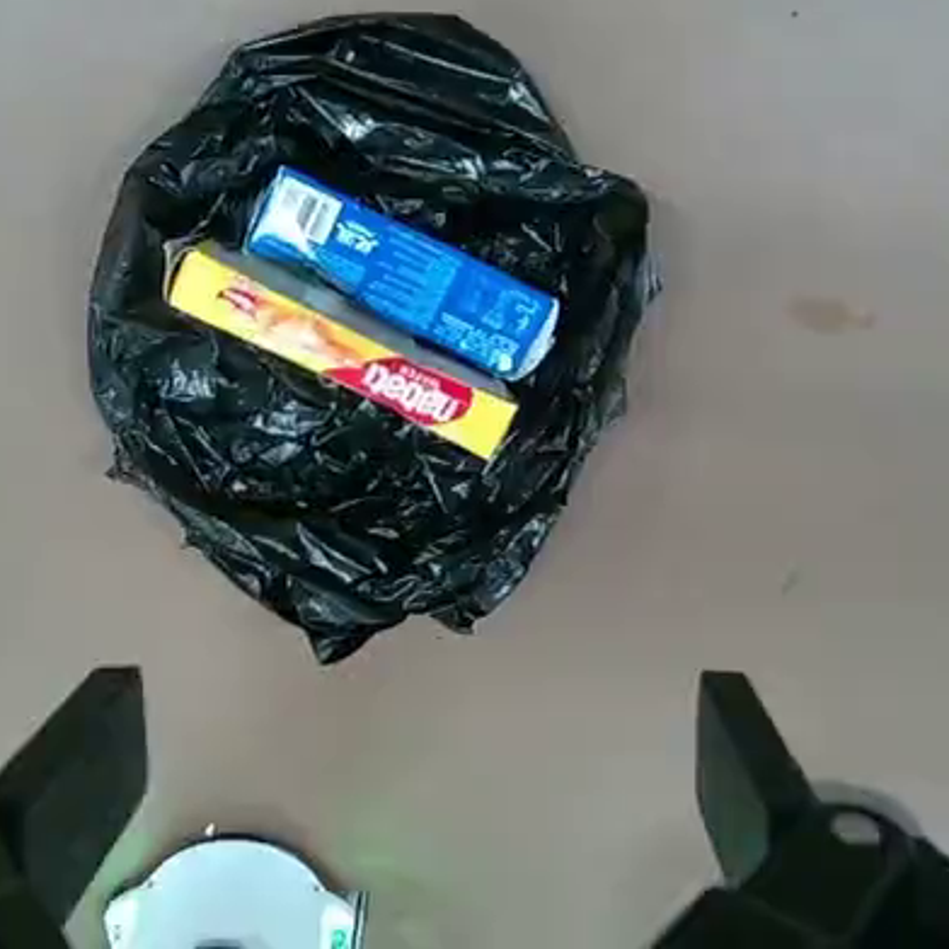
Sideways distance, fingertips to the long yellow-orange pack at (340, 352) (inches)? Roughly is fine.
3 left
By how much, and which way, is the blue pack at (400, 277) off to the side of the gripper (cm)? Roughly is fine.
4 left
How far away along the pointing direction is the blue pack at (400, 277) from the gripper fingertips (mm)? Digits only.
387
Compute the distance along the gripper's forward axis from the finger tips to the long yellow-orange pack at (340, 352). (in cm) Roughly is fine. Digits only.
36
